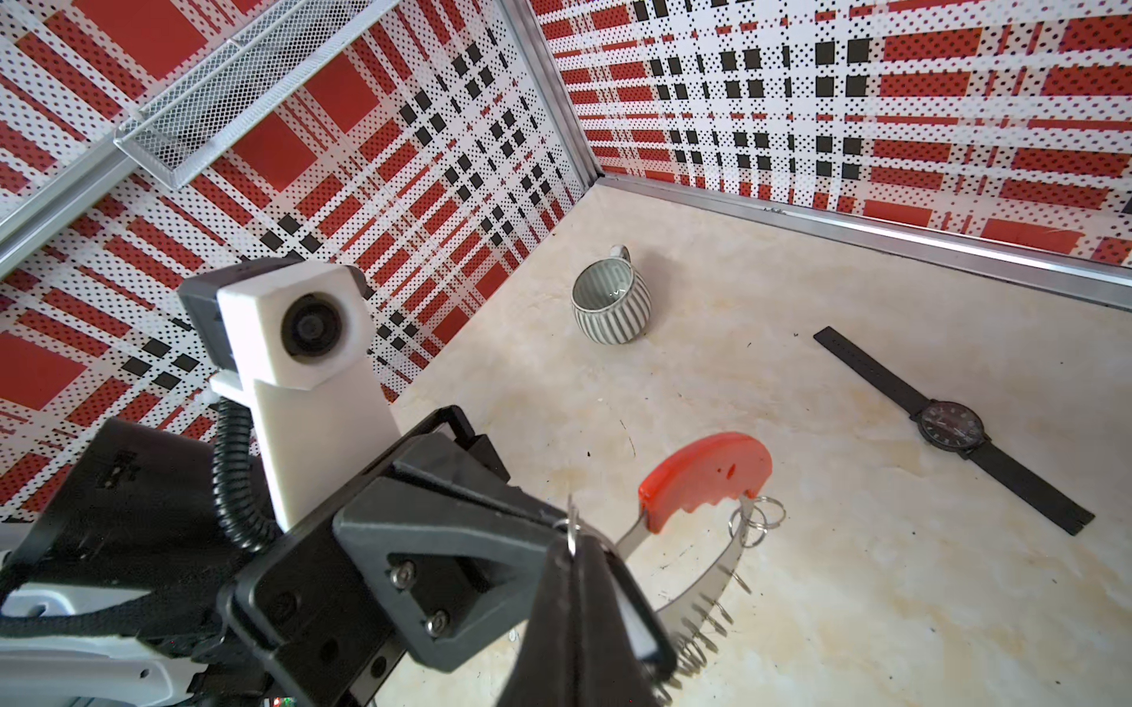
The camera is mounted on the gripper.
Prompt: Is the grey ribbed ceramic cup supposed to come closer to the camera or go farther from the camera to get to the black wristwatch?
Response: closer

Prompt: Is the grey ribbed ceramic cup too wide for gripper fingers that max out at 40 mm? Reply YES or NO.
Response: YES

Prompt: Look at the black wristwatch: is the grey ribbed ceramic cup to its left or its right in the photo?
Response: left

Prompt: Up or down in the image: which way must the grey ribbed ceramic cup move to reach the black wristwatch?
Response: down

